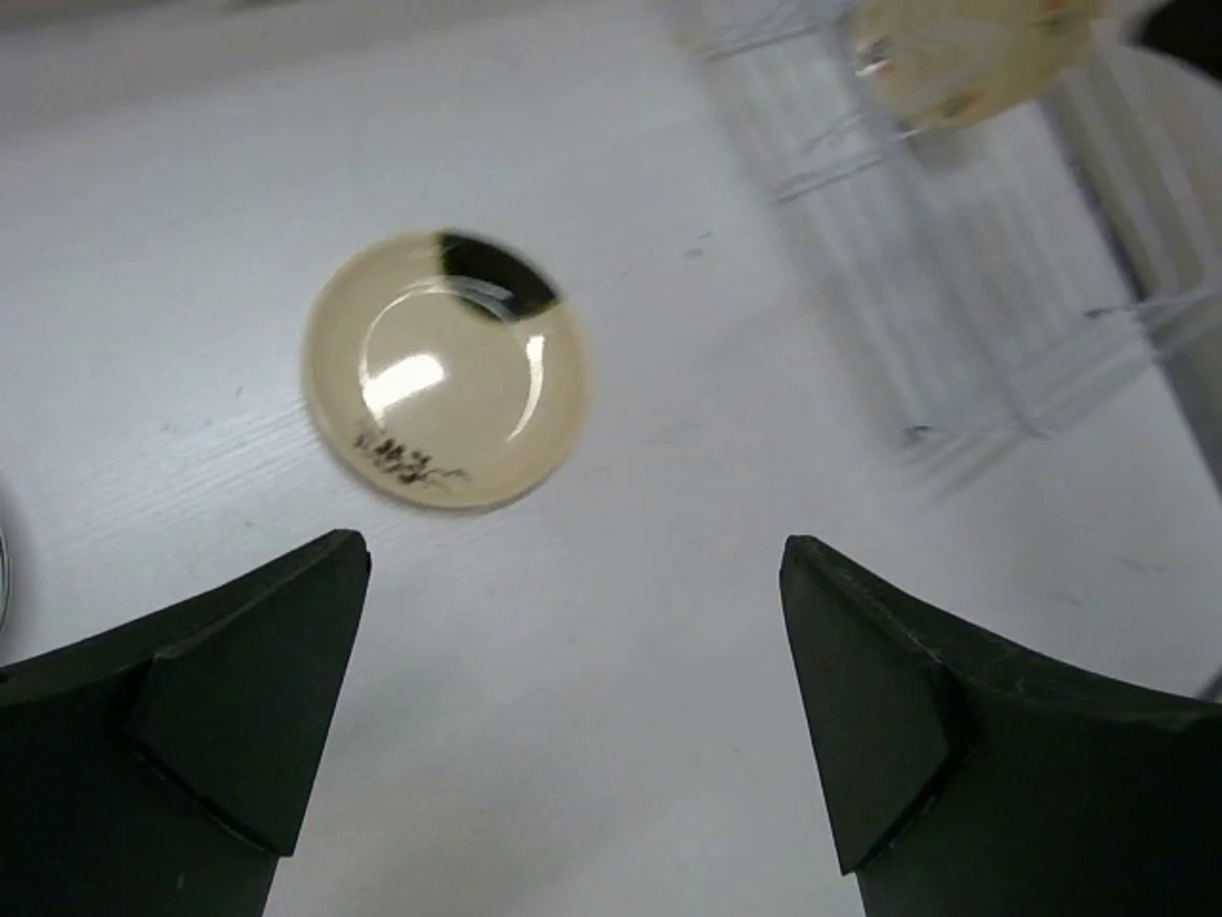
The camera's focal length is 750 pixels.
Which way should the gripper drift, right or left, to steer clear of the rack at (1020, 258)?
1) right 2) left
2)
Would turning the camera right swing it away from or toward the rack at (1020, 258)?
1) toward 2) away from
1)
